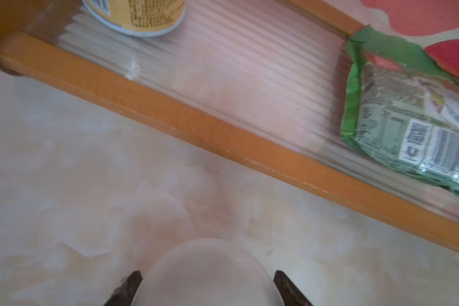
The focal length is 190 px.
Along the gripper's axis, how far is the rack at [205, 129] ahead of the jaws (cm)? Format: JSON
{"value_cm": 5.9}
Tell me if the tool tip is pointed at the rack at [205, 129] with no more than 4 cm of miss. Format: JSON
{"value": false}
